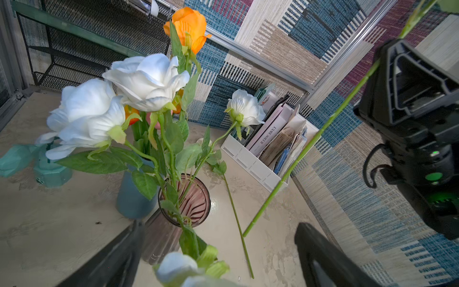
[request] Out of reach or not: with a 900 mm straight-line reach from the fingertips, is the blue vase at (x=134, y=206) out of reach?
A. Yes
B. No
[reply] B.
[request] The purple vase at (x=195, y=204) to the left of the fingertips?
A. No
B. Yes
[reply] B.
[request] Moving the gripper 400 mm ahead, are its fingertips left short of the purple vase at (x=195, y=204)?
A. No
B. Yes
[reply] A.
